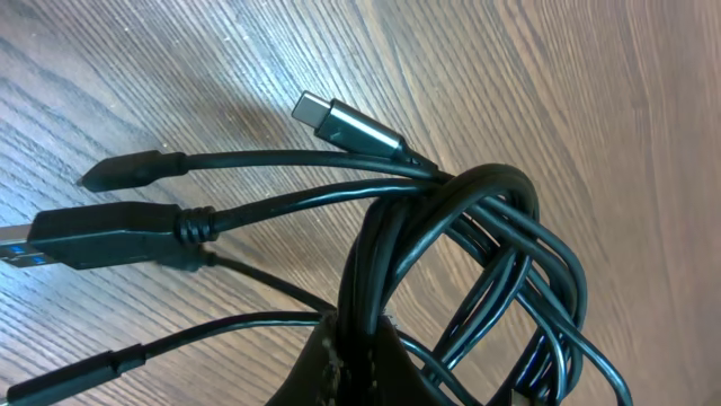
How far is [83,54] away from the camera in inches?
7.55

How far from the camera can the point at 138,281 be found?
234 mm

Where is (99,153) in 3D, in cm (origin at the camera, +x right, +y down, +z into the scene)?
(-14.9, -2.8, 20.7)

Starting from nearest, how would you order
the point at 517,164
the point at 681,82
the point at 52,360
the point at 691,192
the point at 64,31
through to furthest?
the point at 64,31, the point at 52,360, the point at 517,164, the point at 681,82, the point at 691,192

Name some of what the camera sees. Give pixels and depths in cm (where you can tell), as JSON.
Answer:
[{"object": "broad flat plug", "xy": [107, 234], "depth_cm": 10.3}, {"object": "cables", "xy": [481, 241]}, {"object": "slim black plug", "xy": [124, 171], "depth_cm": 10.6}, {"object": "silver-tipped plug", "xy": [344, 124], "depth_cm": 9.5}]

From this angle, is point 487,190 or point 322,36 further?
point 322,36

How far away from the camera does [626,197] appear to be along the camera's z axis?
404mm

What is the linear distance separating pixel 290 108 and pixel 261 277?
0.393 ft

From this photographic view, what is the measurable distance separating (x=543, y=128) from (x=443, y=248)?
0.142 meters

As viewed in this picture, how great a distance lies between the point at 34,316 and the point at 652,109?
21.73 inches

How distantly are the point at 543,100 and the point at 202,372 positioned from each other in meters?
0.355

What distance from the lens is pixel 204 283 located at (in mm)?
251

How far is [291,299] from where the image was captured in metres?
0.280

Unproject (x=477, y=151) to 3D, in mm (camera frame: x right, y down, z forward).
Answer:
(97, -43, 307)

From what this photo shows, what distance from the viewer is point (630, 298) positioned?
1.531 feet

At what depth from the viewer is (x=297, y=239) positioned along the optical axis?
0.268m

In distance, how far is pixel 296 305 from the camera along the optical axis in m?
0.283

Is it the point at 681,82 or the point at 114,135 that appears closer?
the point at 114,135
